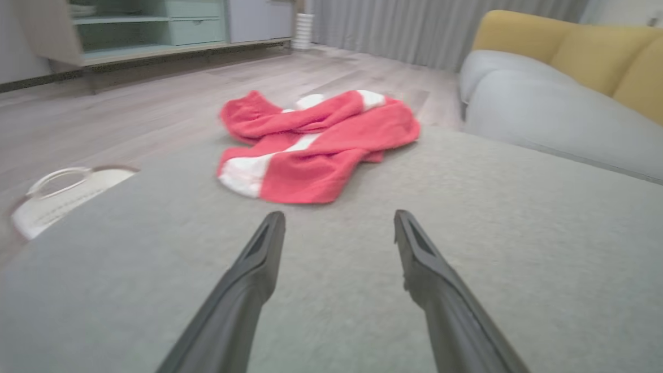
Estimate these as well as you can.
- the low cabinet near (146, 21) depth: 63.7 in.
- camera-to-garment near (316, 145) distance: 10.4 in.
- larger camera distance the point at (528, 238) or the point at (608, 182): The point at (608, 182).
- camera range to the point at (352, 287): 7.0 in.
- real distance the point at (352, 287) to the point at (502, 74): 56.0 in.
- nearer of the point at (113, 72) and the point at (502, 74): The point at (502, 74).
- the point at (568, 273) depth: 7.5 in.
